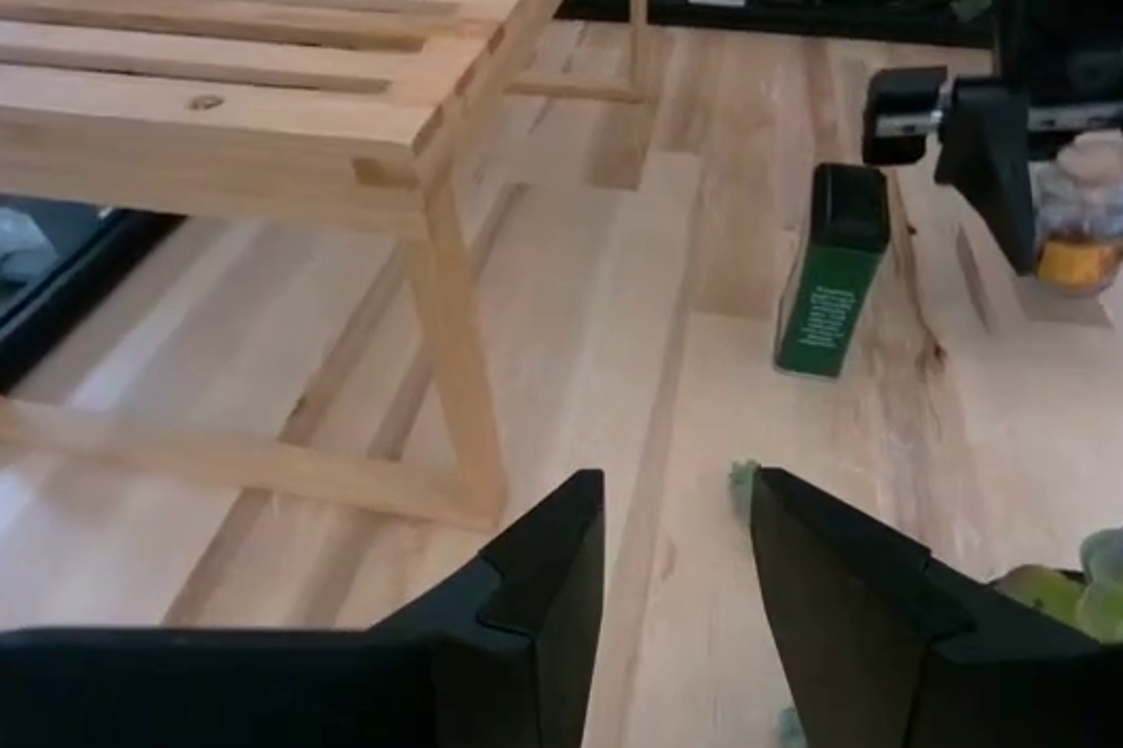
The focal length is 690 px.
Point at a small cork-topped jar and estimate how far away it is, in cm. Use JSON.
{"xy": [1092, 182], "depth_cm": 28.5}
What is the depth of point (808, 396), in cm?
32.9
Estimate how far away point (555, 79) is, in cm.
55.1
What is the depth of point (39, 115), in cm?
16.4
